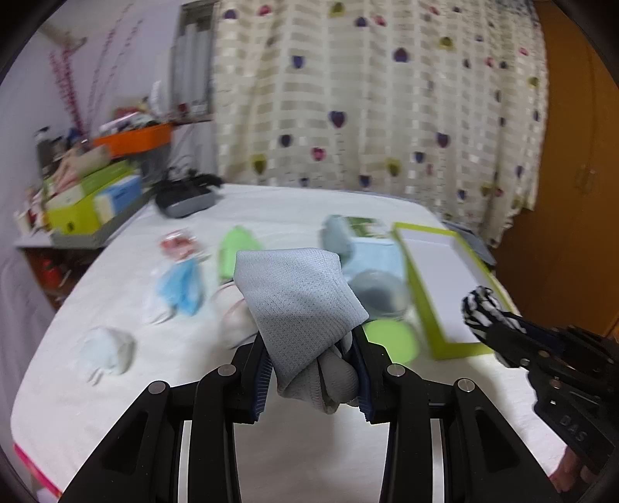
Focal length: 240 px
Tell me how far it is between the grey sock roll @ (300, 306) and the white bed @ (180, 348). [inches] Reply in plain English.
approx 8.0 inches

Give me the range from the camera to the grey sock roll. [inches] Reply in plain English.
It's about 3.6 inches away.

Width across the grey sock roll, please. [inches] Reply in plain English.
It measures about 1.7 inches.

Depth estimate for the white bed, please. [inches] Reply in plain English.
8.7 inches or so.

